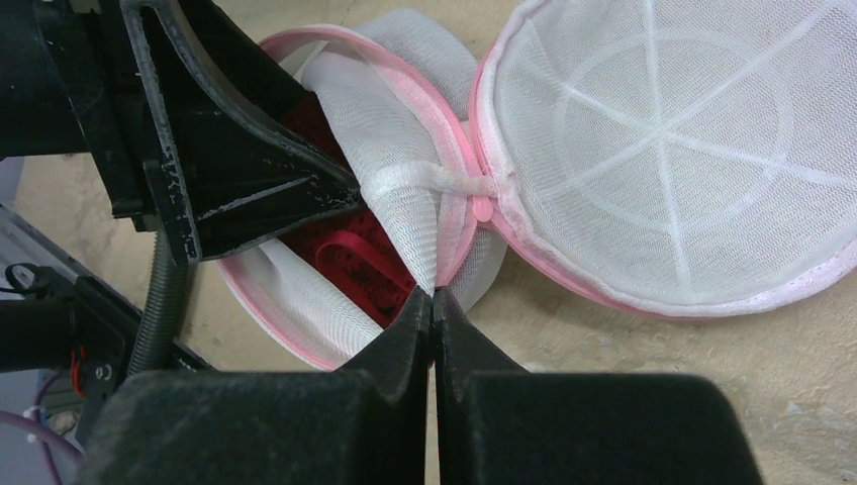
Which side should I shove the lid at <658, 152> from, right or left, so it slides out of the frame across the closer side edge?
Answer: Left
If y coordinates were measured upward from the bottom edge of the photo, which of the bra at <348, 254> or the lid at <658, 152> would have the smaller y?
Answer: The bra
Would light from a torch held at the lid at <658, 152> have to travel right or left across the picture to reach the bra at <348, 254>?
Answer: Left
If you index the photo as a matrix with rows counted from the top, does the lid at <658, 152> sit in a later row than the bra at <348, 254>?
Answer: No
